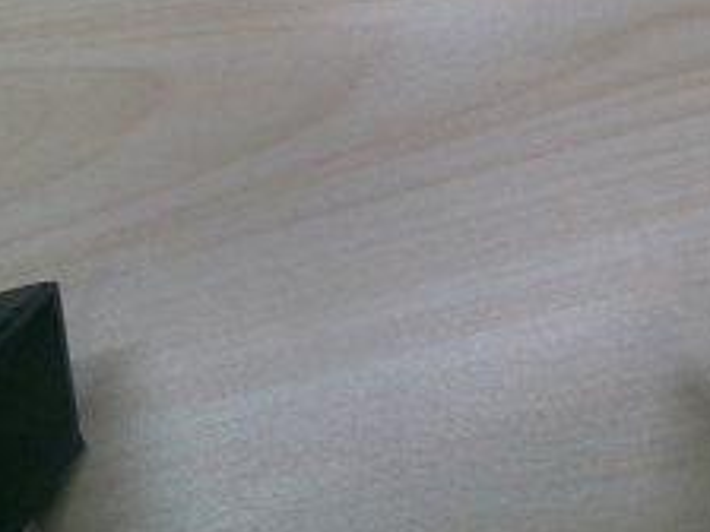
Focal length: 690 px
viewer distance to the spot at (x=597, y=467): 96 mm
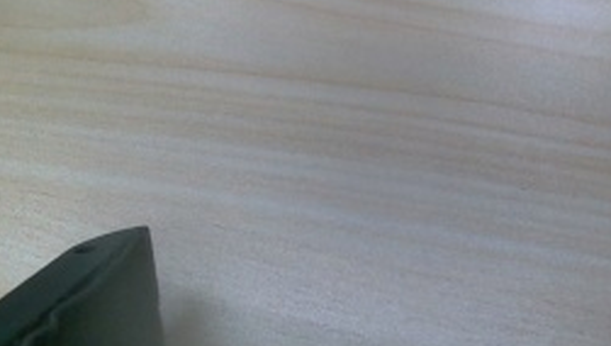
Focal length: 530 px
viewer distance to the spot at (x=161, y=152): 128 mm
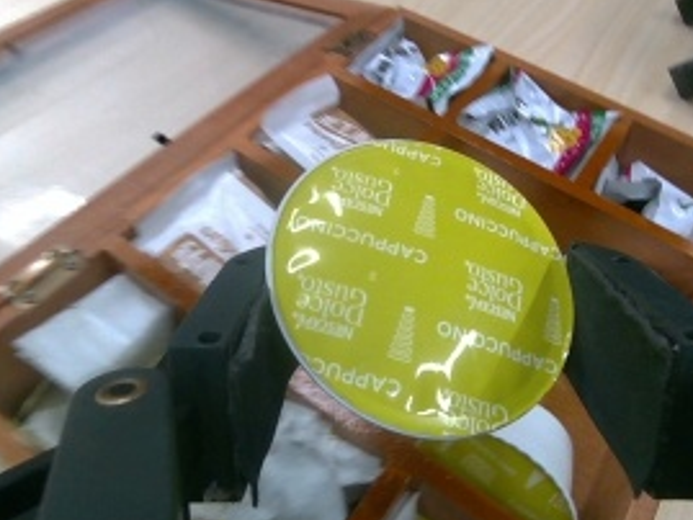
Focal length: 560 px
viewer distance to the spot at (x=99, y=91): 312 mm
